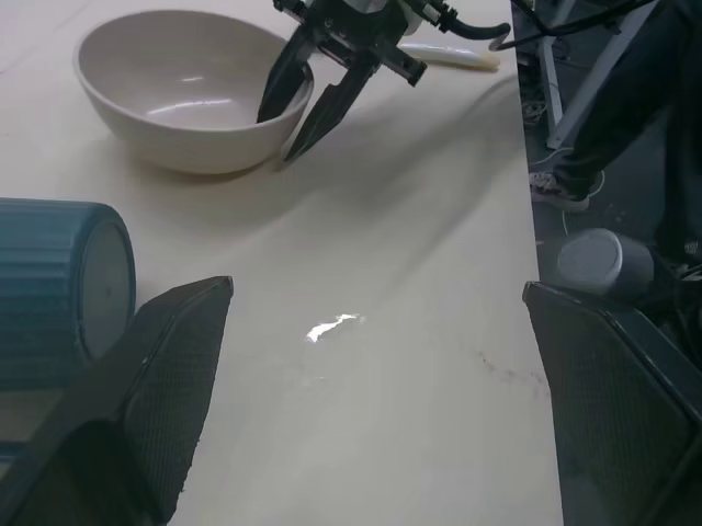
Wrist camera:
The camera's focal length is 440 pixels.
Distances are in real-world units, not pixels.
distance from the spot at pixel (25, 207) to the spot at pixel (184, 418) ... 13.4 centimeters
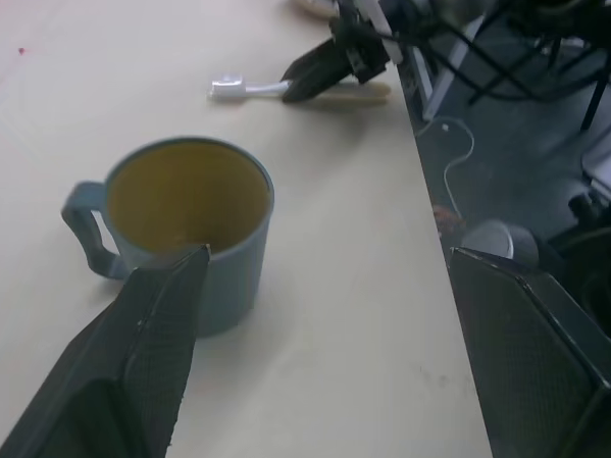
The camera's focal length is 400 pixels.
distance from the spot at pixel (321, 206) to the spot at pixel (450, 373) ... 15.1 centimeters
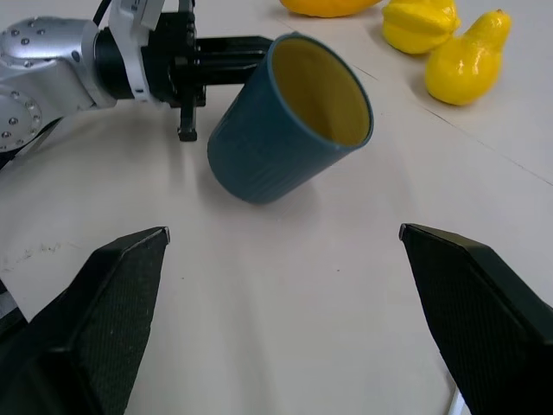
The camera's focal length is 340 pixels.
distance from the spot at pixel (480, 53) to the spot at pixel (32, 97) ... 40.0 centimeters
